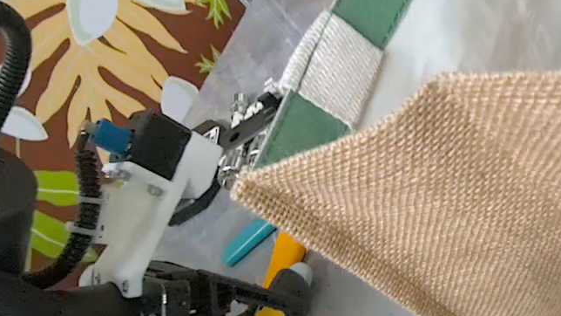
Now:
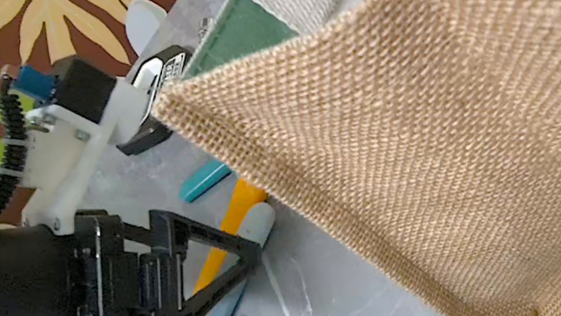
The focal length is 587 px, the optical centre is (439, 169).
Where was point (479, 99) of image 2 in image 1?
[496, 170]
